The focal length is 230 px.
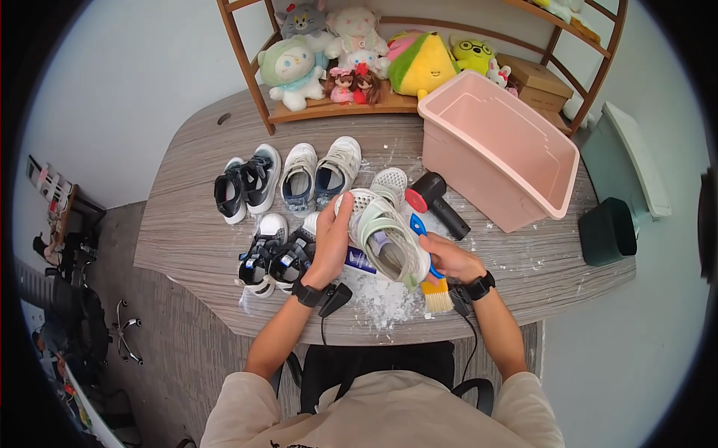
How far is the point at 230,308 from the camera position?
1.396 ft

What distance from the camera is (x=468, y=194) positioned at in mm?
467

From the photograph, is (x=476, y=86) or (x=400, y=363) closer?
(x=476, y=86)

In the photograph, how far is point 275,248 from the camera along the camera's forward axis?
0.419 m

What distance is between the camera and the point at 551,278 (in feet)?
1.344

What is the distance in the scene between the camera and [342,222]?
0.337 meters

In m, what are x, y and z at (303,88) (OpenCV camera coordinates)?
(-0.165, -0.361, 0.514)

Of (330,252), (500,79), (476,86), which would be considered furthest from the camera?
(500,79)

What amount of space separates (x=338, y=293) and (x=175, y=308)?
1.600m

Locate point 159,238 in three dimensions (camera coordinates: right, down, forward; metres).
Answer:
(-0.635, 0.039, 0.494)

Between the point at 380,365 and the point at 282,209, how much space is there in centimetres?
44.6

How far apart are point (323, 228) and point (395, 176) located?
20.3cm

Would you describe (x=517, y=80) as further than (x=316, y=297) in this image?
Yes

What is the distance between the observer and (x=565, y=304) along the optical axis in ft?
1.260

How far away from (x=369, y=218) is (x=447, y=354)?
1.728ft

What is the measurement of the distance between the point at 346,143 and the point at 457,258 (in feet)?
1.127

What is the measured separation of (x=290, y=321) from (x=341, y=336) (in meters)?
0.111

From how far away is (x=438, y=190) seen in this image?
0.442m

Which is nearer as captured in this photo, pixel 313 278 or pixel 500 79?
pixel 313 278

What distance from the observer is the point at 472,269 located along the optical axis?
346 millimetres

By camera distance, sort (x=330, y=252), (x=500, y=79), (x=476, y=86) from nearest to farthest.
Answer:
(x=330, y=252) → (x=476, y=86) → (x=500, y=79)

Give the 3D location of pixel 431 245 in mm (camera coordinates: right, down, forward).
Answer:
(92, 29, 312)

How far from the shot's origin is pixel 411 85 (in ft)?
1.604
